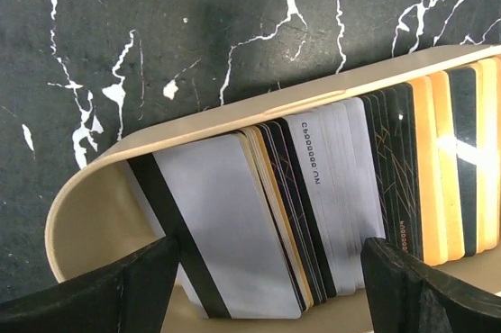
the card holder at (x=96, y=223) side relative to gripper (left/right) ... Left
